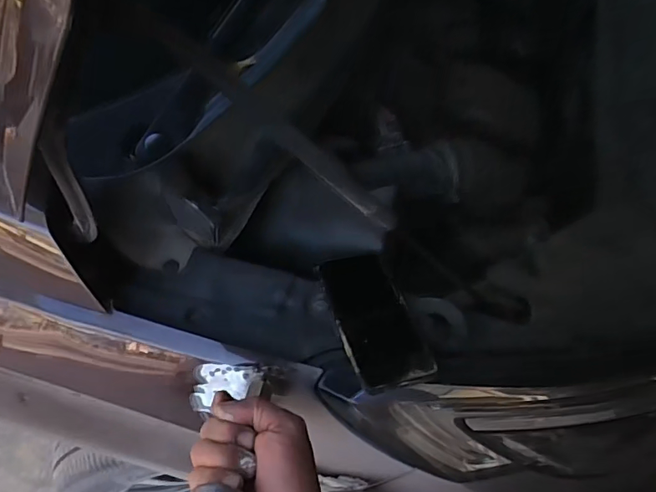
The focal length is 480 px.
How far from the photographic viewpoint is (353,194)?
437mm

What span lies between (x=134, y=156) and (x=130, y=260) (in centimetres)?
11.3

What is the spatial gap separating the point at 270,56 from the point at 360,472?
49.5 cm

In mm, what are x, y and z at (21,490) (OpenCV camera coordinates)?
(-906, 722, 1380)

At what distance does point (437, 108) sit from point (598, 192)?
0.315m

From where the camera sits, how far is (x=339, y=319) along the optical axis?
1.553ft

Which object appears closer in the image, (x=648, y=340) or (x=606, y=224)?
(x=648, y=340)

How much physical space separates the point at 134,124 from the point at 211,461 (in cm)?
36.5

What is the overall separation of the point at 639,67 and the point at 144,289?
0.919 m

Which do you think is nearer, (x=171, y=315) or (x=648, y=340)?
(x=171, y=315)

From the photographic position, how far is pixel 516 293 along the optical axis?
0.539 metres

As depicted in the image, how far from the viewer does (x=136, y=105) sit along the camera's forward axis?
0.536 m

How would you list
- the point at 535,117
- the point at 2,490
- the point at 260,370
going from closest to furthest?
1. the point at 260,370
2. the point at 535,117
3. the point at 2,490

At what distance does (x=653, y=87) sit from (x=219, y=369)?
0.878 m

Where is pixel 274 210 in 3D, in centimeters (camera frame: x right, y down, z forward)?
(-6.4, -4.2, 57.7)

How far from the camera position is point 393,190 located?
23.36 inches

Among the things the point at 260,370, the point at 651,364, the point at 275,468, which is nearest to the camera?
the point at 275,468

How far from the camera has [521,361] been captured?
489mm

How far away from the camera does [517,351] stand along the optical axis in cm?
49.0

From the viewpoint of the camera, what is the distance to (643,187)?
2.274ft

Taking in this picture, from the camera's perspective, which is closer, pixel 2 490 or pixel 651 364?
pixel 651 364

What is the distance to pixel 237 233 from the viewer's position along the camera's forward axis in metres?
0.559

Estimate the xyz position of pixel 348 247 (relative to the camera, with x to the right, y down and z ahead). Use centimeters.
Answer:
(2.4, 0.2, 56.3)
